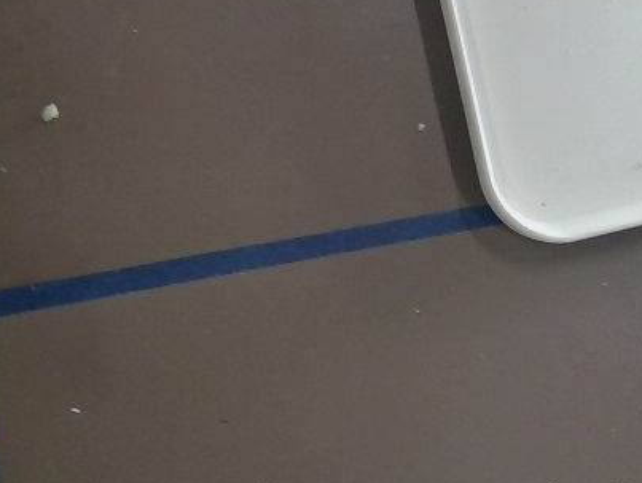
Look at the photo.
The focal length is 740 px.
Q: The spot at pixel (486, 416) is how far from the camera (inches)? Roughly is fine. Number only.
A: 12
Q: how far is the spot at pixel (102, 247) from the spot at pixel (486, 416) in real life
(in inches) Roughly is fine. Number only.
A: 7
Q: Say how far the spot at pixel (426, 157) is from the spot at pixel (545, 459). (in inches) Roughly is fine. Number only.
A: 5
Q: The spot at pixel (53, 37) and the spot at pixel (214, 434): distance (inches)? Roughly is fine. Number only.
A: 6
Q: What depth does the camera see the spot at pixel (214, 434) at (inches)? Roughly is fine. Number only.
A: 11
